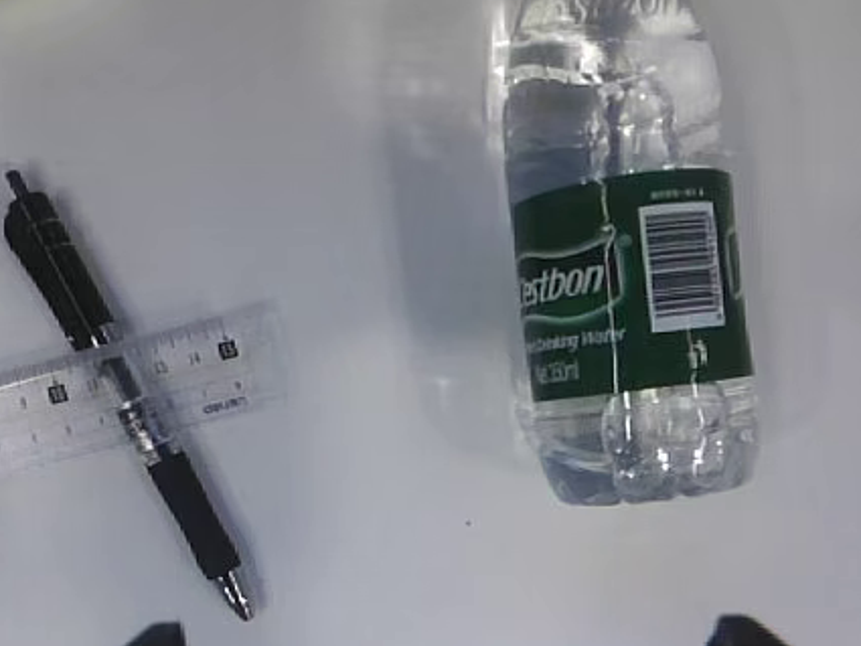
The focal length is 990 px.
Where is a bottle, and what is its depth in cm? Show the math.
Location: (641, 408)
Opposite edges: (517, 251), (736, 236)
Size in pixels = √((736 - 517)² + (251 - 236)²) = 220 px
Real size ≈ 5.6 cm
Depth = focal length × real size / size in pixels = 990 × 5.6 / 220 = 25.2 cm
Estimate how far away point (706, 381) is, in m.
0.249
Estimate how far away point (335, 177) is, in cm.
29.9
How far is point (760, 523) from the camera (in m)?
0.310
